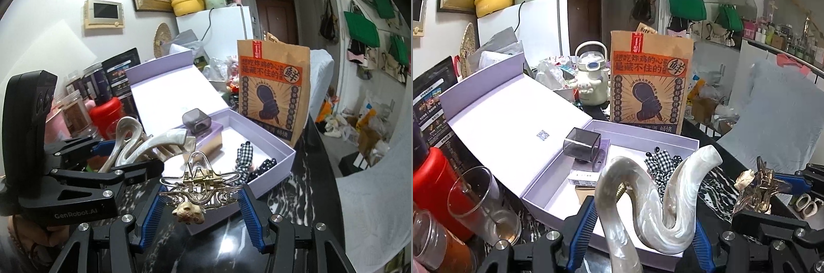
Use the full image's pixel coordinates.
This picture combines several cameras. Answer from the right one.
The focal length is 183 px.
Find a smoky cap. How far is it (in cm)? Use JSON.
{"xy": [583, 147], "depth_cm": 23.8}
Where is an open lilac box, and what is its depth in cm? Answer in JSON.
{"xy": [687, 142], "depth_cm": 33.3}
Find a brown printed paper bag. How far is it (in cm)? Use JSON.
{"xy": [650, 88], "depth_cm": 33.2}
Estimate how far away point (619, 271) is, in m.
0.075
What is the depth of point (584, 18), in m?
2.835
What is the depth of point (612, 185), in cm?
8.8
